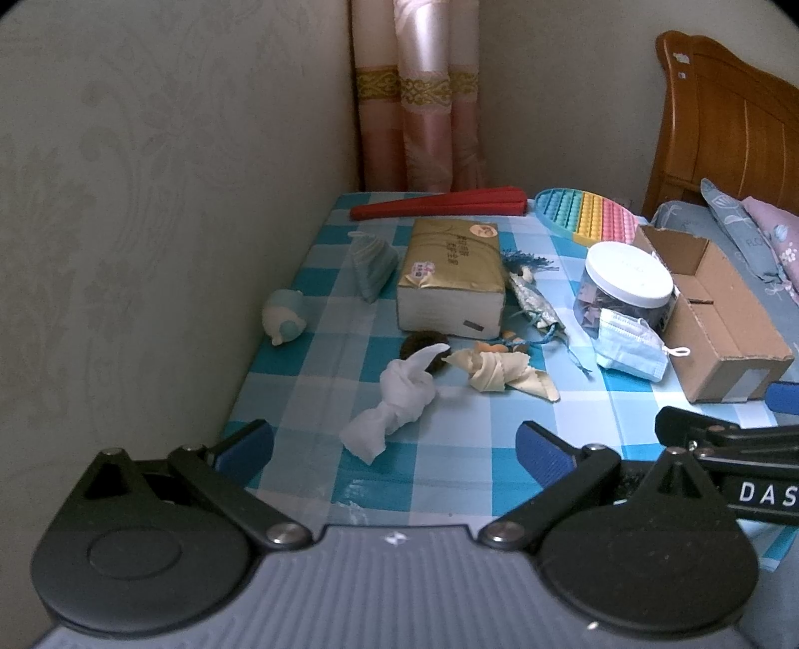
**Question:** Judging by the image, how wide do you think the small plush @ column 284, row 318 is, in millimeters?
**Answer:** 41 millimeters

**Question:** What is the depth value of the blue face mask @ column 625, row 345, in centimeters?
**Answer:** 28.5 centimeters

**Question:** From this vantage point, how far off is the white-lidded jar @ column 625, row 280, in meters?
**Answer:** 0.294 meters

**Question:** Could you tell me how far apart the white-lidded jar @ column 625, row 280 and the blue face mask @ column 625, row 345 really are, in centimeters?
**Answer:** 6.1 centimeters

